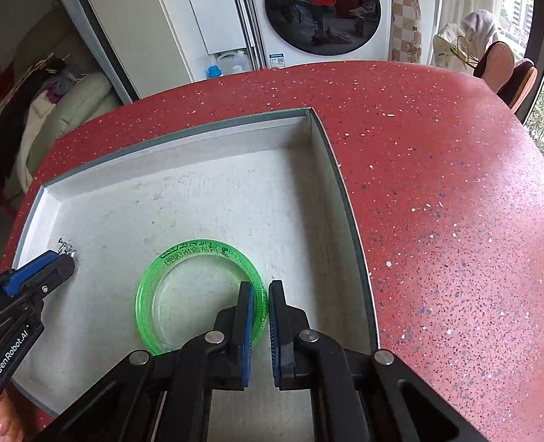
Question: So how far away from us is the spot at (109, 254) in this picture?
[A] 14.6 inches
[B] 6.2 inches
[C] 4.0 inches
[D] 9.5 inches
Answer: [B]

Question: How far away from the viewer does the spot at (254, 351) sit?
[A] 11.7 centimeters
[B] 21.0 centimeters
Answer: [A]

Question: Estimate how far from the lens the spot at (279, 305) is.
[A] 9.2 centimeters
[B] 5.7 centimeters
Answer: [A]

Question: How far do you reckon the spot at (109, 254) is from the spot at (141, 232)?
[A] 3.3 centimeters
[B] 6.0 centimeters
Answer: [A]

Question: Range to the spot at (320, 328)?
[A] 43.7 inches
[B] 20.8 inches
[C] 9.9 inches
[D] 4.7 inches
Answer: [D]

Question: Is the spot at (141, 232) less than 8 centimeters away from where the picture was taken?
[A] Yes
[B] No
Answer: [B]

